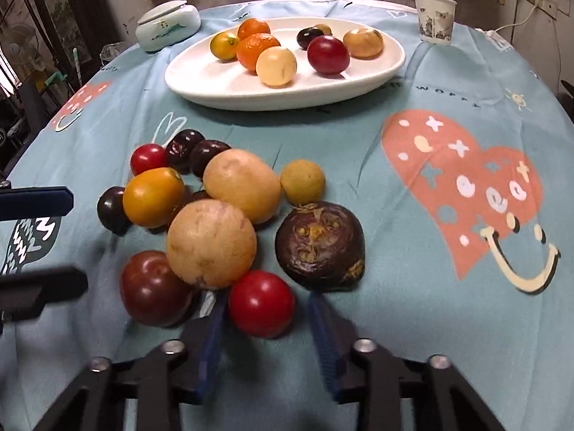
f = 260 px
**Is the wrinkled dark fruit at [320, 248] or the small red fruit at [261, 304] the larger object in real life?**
the wrinkled dark fruit

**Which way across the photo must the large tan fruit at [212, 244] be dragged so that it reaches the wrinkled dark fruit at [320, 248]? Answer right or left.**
right

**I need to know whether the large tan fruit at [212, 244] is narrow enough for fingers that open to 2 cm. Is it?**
no

